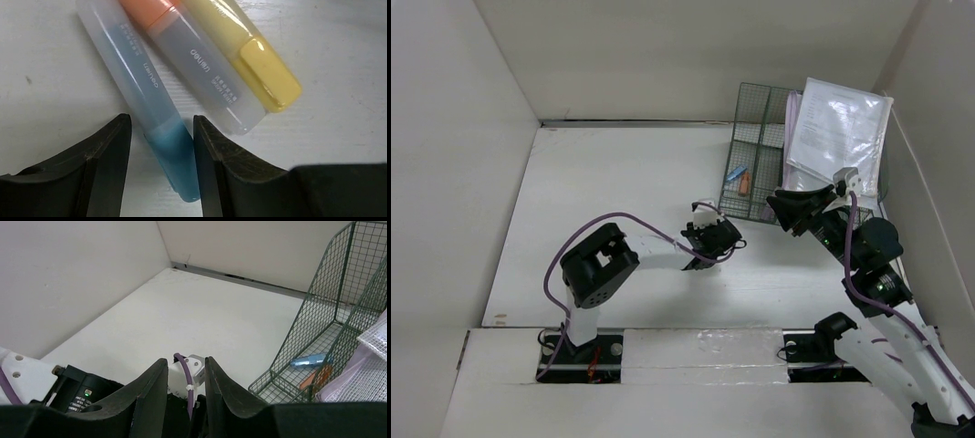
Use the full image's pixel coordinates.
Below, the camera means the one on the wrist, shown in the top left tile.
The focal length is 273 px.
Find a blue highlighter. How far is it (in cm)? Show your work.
Pixel: (134, 65)
Edge pixels: (127, 104), (163, 85)
Size in pixels = √((163 - 127)² + (104 - 85)²) = 41 px
Actual size ≈ 2.1 cm
Depth = focal length · actual size / size in pixels = 273 · 2.1 / 41 = 14.0 cm
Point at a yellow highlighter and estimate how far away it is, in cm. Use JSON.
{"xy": [225, 37], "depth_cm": 14.2}
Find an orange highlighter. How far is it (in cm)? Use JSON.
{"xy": [169, 24], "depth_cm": 13.6}
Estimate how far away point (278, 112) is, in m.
0.152
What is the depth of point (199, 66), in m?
0.141
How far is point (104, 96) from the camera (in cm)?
15.0
